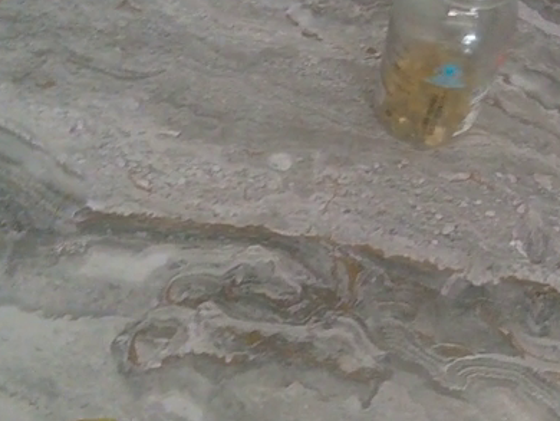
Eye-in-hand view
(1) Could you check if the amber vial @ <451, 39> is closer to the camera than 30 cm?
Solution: Yep.
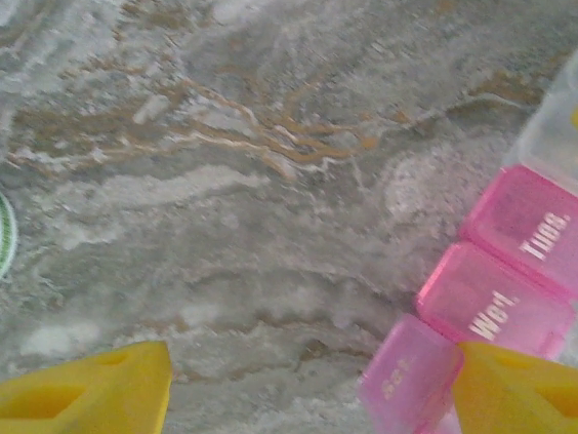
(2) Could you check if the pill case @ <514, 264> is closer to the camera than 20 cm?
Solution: Yep.
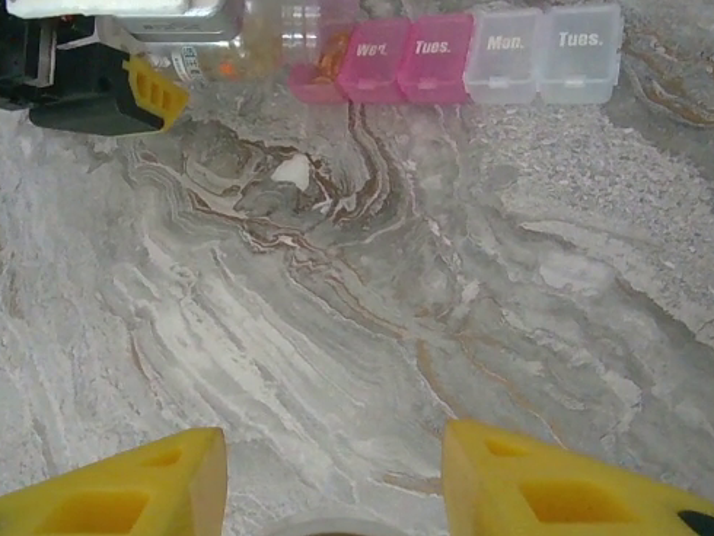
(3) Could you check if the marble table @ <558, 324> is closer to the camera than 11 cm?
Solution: Nope.
